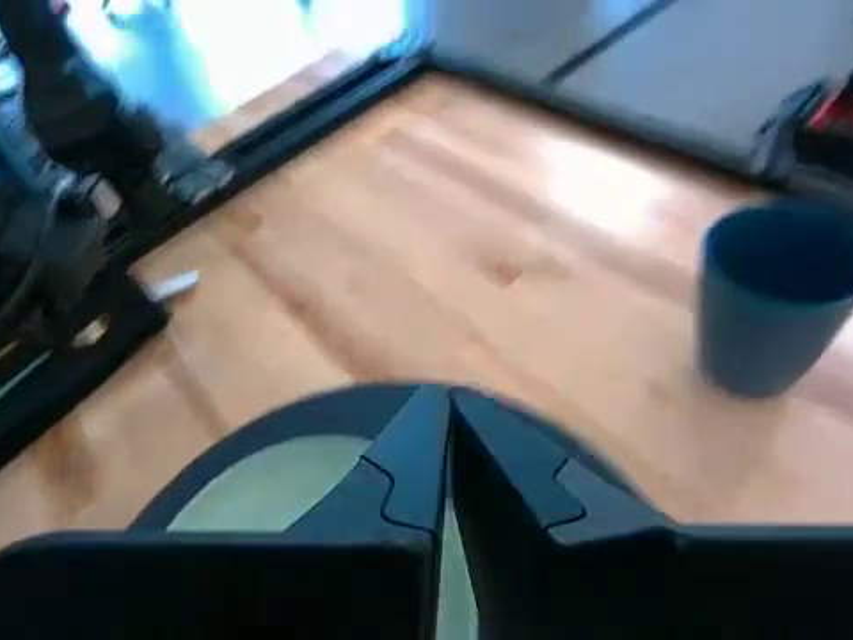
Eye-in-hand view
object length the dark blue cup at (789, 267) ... 4.5 in.
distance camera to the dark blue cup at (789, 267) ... 13.1 in.
